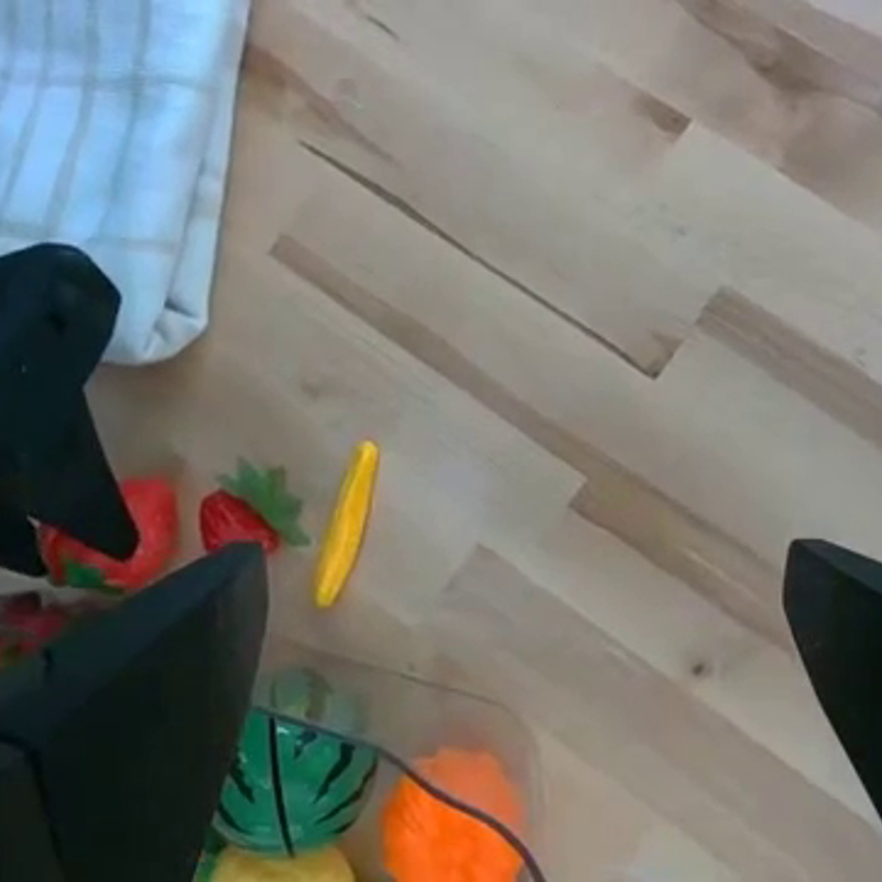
The gripper is, relative to the small strawberry at <251, 510> in this image, on the right.
Sliding the small strawberry at <251, 510> over to the small watermelon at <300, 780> would move it in the image in this vertical direction: down.
Relative to the gripper, the small watermelon is on the left.
